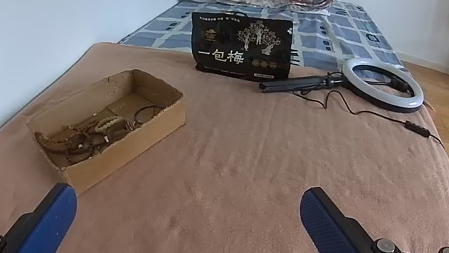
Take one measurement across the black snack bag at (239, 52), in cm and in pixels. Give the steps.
True size ≈ 15.0 cm
Edges: (238, 78), (242, 14)
Size in pixels = √((242 - 238)² + (78 - 14)²) = 64 px
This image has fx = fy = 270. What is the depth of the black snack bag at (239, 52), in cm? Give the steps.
Distance = focal length × true size / size in pixels = 270 × 15.0 / 64 = 63.3 cm
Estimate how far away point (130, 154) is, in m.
0.432
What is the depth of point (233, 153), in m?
0.445
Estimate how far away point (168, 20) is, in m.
1.093
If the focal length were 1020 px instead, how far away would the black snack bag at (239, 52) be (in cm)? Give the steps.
Distance = focal length × true size / size in pixels = 1020 × 15.0 / 64 = 239.1 cm
